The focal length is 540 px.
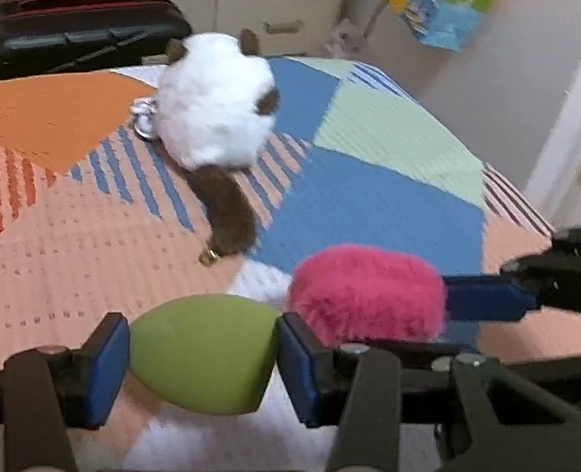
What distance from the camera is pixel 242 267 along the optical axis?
266 millimetres

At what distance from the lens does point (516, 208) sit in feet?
1.162

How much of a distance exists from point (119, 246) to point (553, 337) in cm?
23.7

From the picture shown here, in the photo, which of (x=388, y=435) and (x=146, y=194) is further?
(x=146, y=194)

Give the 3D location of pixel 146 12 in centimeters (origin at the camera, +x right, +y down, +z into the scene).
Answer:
(-22.7, -36.6, 80.5)

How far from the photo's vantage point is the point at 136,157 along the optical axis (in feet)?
1.029

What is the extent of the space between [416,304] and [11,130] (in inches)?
10.58

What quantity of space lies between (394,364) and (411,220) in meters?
0.222

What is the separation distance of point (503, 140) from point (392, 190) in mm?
702

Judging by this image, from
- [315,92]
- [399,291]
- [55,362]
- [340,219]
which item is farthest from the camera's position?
[315,92]

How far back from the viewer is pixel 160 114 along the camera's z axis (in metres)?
0.301

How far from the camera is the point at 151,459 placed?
0.182m

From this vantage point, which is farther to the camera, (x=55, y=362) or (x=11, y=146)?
(x=11, y=146)

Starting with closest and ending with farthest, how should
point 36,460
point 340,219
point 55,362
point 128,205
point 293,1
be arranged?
point 36,460 → point 55,362 → point 128,205 → point 340,219 → point 293,1

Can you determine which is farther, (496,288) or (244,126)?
(244,126)

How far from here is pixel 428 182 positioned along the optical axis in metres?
0.351

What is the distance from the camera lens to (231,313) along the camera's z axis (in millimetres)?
160

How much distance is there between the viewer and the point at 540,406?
0.274ft

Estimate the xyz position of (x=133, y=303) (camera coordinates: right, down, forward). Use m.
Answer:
(-0.070, 0.031, 0.233)

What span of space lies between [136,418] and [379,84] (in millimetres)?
359

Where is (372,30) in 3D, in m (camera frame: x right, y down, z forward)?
(0.205, -0.478, 1.203)

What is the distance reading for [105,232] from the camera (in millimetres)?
262

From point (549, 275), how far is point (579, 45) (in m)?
0.737
